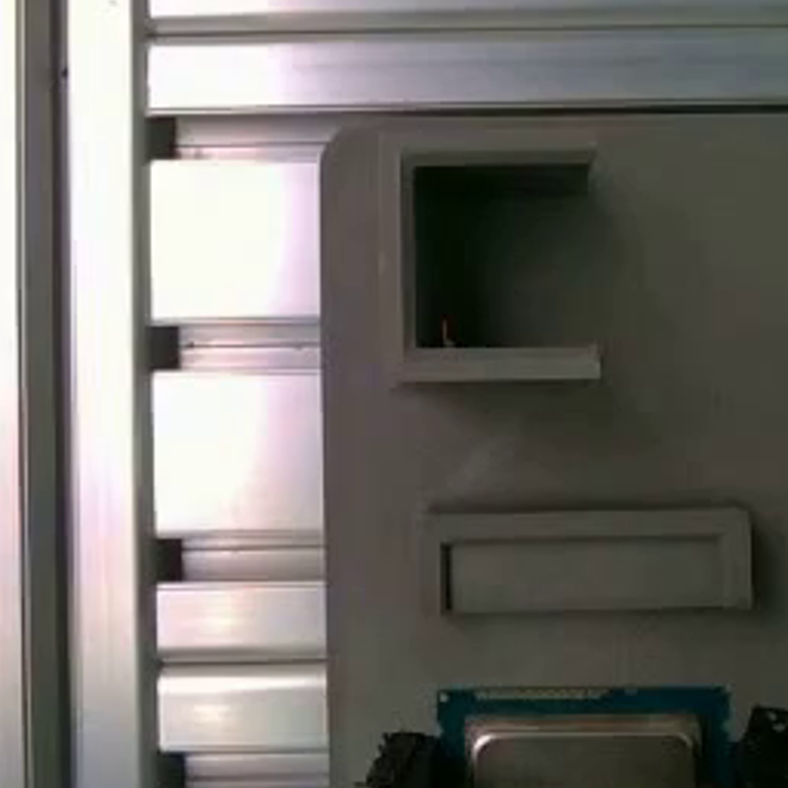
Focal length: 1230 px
### After turning this image 90 degrees to the left, is the shallow rectangular pocket in the bottom or top half?
Top

### To move the shallow rectangular pocket off the picture by the shortest route, should it be slid left or right?
Right

